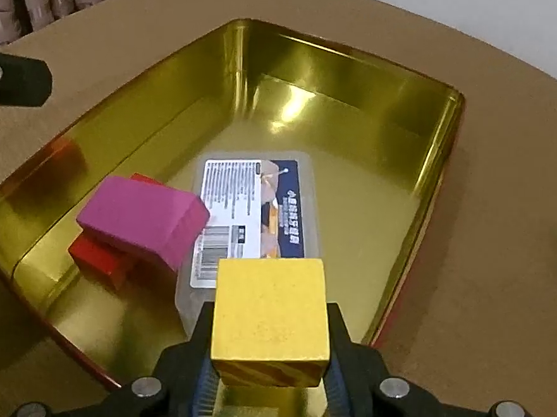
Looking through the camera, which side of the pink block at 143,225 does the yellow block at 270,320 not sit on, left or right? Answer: Left
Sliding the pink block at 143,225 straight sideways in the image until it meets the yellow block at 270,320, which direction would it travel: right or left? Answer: Right
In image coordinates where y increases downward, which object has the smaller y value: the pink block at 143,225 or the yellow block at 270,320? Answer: The pink block
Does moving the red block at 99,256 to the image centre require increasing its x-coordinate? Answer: Yes
